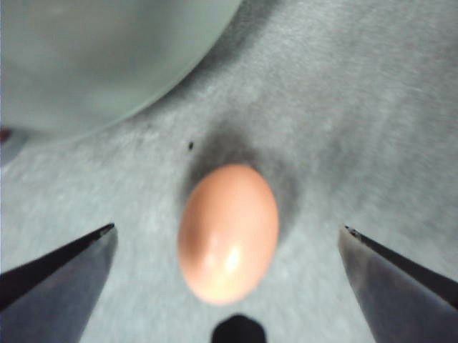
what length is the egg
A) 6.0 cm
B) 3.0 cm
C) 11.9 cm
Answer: A
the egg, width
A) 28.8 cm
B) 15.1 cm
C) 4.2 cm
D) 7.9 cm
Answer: C
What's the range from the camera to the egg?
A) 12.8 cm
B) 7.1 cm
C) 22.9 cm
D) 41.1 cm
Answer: A
